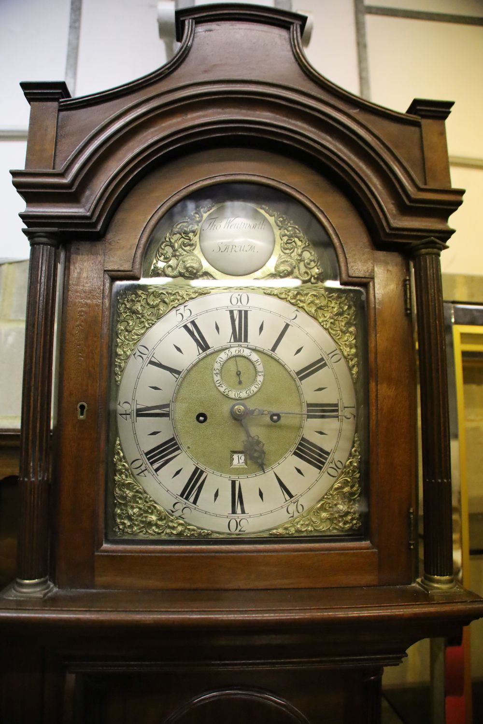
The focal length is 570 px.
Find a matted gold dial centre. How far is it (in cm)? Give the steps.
Pixel: (230, 428)
Edges: (172, 415), (301, 418)
Span in pixels = sqrt((301 - 172)^2 + (418 - 415)^2) = 129 px
True span ≈ 15.7 cm
Depth = focal length * true span / span in pixels = 570 * 15.7 / 129 = 69.4 cm
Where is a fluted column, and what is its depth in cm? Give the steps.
Pixel: (36, 416)
Edges: (30, 593), (42, 231)
Span in pixels = sqrt((42 - 30)^2 + (593 - 231)^2) = 362 px
True span ≈ 41.3 cm
Depth = focal length * true span / span in pixels = 570 * 41.3 / 362 = 65.0 cm
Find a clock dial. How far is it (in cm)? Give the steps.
Pixel: (237, 412)
Edges: (221, 531), (252, 290)
Span in pixels = sqrt((252 - 221)^2 + (531 - 290)^2) = 243 px
True span ≈ 29.7 cm
Depth = focal length * true span / span in pixels = 570 * 29.7 / 243 = 69.7 cm
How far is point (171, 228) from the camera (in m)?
0.726
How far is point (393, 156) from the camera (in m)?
0.708
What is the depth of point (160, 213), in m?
0.712
